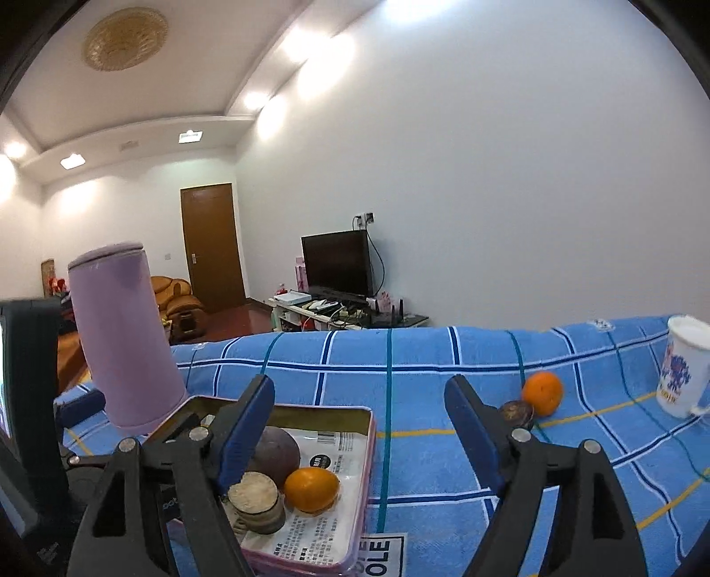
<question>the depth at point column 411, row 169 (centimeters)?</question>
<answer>Depth: 142.9 centimeters.</answer>
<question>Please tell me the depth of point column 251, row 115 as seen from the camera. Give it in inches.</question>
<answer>Depth: 112.7 inches.</answer>
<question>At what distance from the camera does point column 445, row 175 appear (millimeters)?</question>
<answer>It's roughly 1277 millimeters from the lens.</answer>
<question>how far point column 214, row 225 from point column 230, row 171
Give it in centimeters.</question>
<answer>Close to 96.4 centimeters.</answer>
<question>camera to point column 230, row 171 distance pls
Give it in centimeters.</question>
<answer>About 377.0 centimeters from the camera.</answer>
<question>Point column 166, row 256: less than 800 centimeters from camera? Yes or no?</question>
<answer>Yes.</answer>
